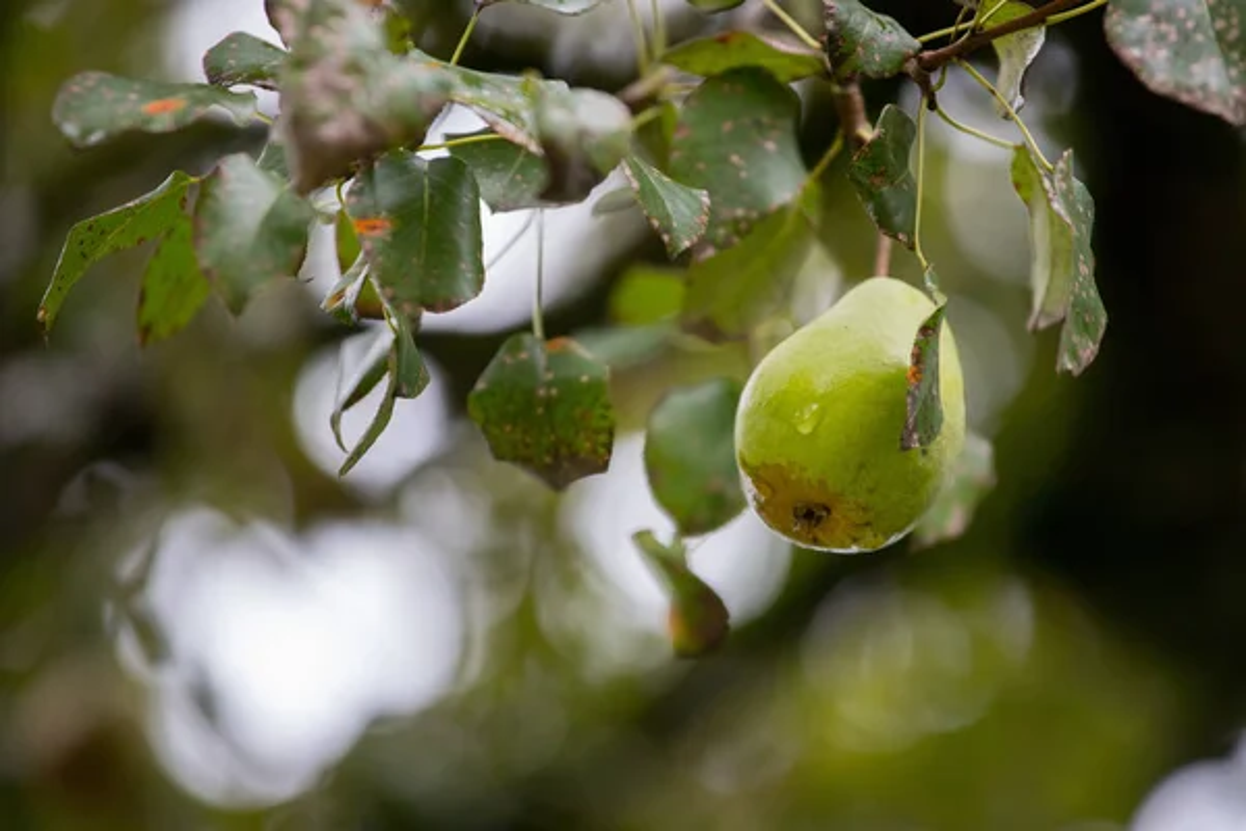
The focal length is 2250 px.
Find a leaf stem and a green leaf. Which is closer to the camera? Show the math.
Leaf stem: at (538, 279), depth ≈ 70.4 cm
Green leaf: at (1062, 256), depth ≈ 60.5 cm
Depths: 60.5 < 70.4
Closer: green leaf
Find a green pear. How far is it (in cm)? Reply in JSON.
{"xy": [846, 424], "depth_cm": 62.1}
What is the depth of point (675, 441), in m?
0.739
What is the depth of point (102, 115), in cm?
55.4
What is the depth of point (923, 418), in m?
0.580
